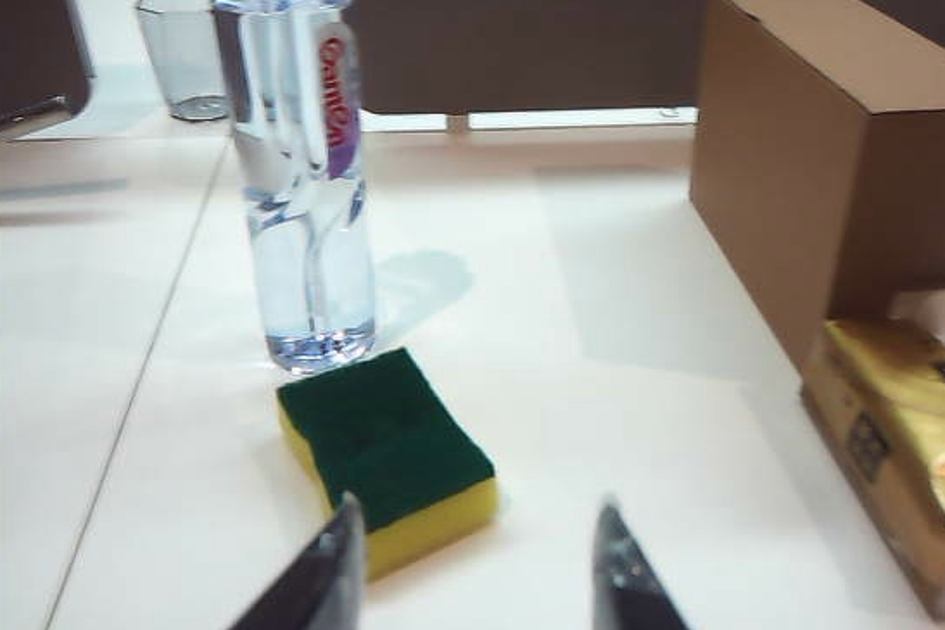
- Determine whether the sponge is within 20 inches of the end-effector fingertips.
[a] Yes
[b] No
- a
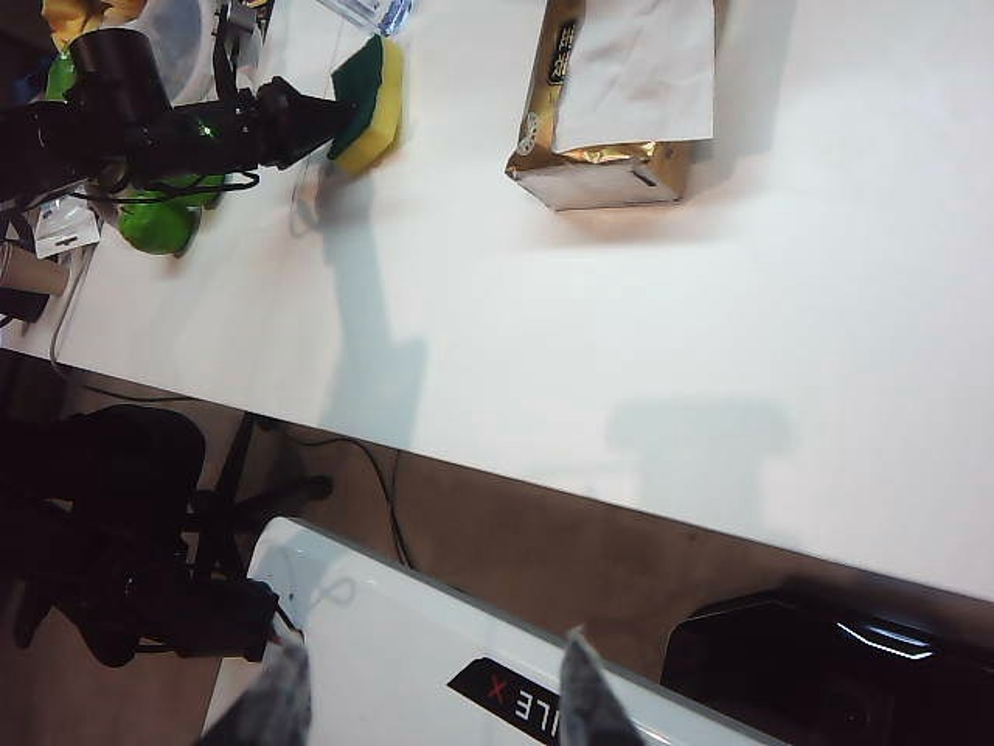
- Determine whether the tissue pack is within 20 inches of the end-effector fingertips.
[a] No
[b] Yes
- b
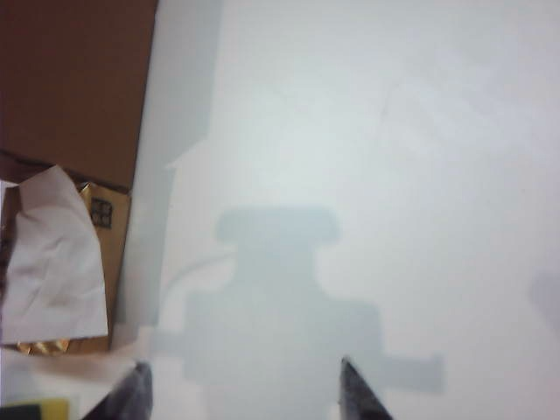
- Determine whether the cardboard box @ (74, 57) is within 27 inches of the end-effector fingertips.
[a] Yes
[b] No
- a
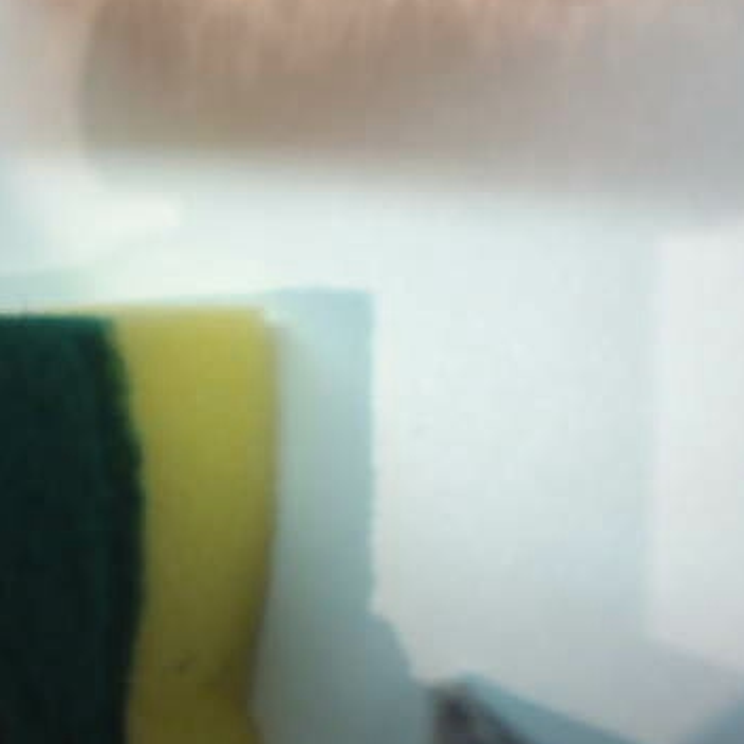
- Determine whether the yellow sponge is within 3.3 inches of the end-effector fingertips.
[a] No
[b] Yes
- b
